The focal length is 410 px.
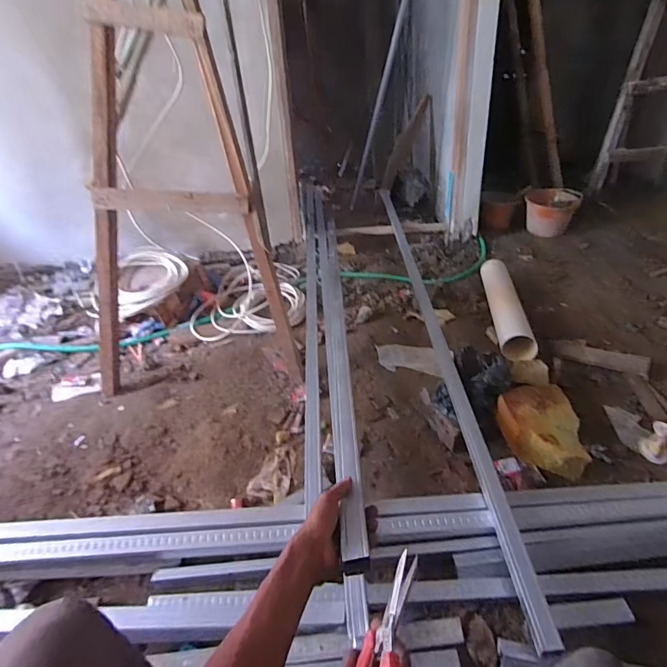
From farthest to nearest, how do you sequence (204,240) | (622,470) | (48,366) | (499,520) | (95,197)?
(204,240) > (48,366) > (95,197) > (622,470) > (499,520)

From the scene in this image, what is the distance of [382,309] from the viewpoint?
1781mm

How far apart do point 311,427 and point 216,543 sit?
31.0 centimetres

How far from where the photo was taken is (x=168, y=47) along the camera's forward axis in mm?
1463

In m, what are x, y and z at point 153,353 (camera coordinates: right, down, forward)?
(-0.679, 0.062, 1.642)

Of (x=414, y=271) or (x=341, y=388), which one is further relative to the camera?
(x=414, y=271)

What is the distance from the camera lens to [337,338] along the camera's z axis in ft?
3.52

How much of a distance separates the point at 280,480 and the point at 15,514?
625mm

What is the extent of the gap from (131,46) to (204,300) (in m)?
0.98

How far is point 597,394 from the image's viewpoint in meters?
1.25

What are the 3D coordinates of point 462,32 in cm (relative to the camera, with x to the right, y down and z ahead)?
(58.7, -136.7, 169.8)

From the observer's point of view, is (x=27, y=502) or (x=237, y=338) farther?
(x=237, y=338)

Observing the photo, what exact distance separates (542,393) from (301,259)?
1.37 metres

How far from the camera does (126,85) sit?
1.23m

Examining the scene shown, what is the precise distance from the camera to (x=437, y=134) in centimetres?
241.4

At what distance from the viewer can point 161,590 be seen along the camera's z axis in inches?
34.56

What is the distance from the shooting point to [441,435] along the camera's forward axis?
116.7 centimetres

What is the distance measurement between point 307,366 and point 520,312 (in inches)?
30.76

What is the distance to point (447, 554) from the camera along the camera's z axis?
866 millimetres

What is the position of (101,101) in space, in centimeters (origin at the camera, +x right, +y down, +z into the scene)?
(-61.7, -62.8, 109.0)

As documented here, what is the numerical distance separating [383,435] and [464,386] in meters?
0.27

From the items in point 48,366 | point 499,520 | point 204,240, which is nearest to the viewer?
point 499,520

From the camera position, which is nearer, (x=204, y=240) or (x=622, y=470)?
(x=622, y=470)
